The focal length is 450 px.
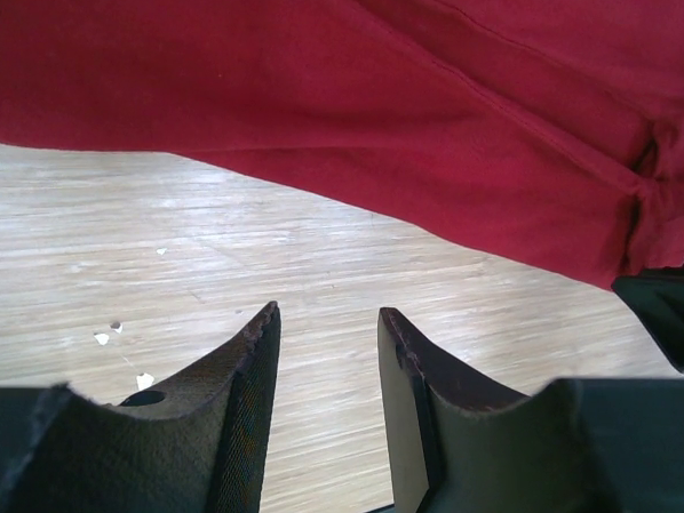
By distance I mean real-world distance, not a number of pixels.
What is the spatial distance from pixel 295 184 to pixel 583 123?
187mm

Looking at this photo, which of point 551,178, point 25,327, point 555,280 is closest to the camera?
point 25,327

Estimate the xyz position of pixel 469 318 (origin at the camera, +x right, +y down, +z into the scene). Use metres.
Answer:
(0.098, 0.047, 0.344)

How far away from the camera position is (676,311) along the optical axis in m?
0.298

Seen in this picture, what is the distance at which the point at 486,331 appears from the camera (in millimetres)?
361

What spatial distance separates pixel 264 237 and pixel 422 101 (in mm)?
110

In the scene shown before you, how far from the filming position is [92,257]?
0.217 m

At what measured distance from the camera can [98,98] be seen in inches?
6.92

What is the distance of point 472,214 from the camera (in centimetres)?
28.5

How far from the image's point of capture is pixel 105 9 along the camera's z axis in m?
0.167

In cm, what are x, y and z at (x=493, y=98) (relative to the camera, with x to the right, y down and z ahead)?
(8.3, -8.6, 24.4)

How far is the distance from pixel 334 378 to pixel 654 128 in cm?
28.0

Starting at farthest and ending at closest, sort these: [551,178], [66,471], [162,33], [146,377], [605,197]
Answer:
[605,197] > [551,178] > [146,377] > [162,33] > [66,471]

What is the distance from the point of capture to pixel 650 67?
26.7 centimetres

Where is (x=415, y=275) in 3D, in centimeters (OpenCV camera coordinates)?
(4.9, 1.3, 30.1)

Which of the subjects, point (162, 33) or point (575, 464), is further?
point (162, 33)

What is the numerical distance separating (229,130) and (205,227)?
5.9cm

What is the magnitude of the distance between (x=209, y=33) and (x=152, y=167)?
0.213ft

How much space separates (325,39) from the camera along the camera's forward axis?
19.9cm

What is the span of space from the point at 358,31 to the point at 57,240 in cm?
16.9

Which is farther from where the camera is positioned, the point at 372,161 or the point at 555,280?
the point at 555,280

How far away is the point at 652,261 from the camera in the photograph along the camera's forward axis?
1.201 feet

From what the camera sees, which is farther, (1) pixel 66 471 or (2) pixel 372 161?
(2) pixel 372 161
